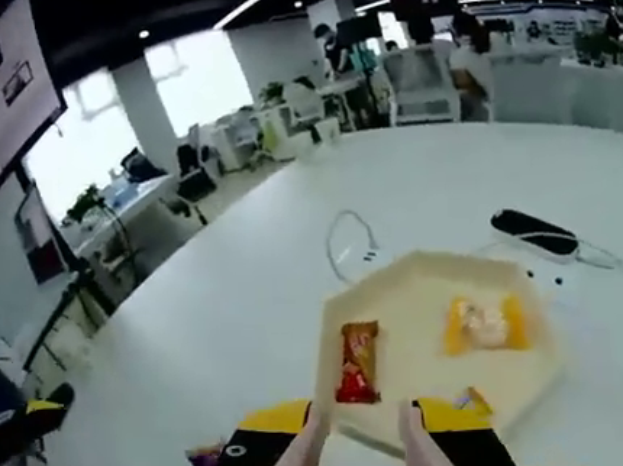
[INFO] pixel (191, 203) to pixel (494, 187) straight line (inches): 85.2
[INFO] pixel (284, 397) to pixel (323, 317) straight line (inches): 3.4
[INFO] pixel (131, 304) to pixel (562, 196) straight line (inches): 32.0
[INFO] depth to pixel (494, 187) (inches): 16.6
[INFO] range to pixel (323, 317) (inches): 11.2
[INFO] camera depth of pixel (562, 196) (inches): 13.3
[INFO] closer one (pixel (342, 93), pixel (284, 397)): pixel (284, 397)
